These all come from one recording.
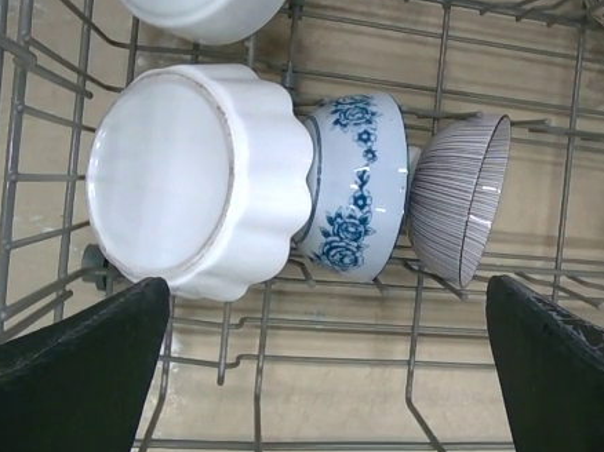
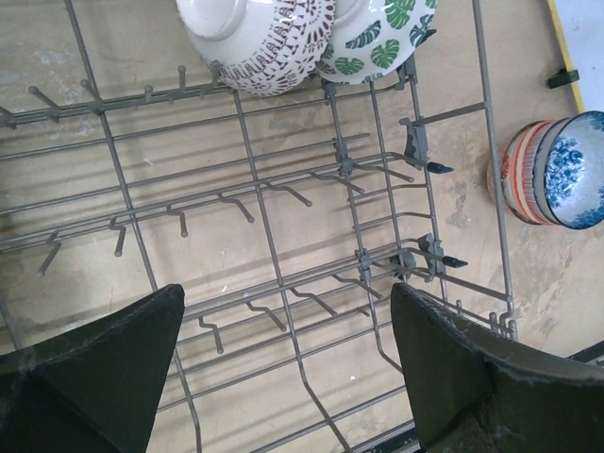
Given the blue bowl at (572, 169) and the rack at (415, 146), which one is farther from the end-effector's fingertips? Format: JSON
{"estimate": "blue bowl"}
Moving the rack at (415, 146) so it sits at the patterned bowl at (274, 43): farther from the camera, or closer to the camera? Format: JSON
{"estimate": "closer"}
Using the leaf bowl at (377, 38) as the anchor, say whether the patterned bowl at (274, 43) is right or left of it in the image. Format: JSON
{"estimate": "left"}
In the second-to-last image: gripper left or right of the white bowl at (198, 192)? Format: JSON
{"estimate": "right"}
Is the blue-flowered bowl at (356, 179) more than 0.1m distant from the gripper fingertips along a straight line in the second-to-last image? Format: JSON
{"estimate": true}
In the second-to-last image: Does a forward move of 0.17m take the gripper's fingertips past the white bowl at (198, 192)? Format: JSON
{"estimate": true}
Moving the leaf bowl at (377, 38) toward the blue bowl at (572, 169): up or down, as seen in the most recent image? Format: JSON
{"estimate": "down"}
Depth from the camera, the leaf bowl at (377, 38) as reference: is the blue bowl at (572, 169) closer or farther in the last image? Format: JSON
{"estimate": "farther"}
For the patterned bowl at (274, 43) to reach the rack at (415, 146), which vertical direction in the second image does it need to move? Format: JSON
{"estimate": "down"}
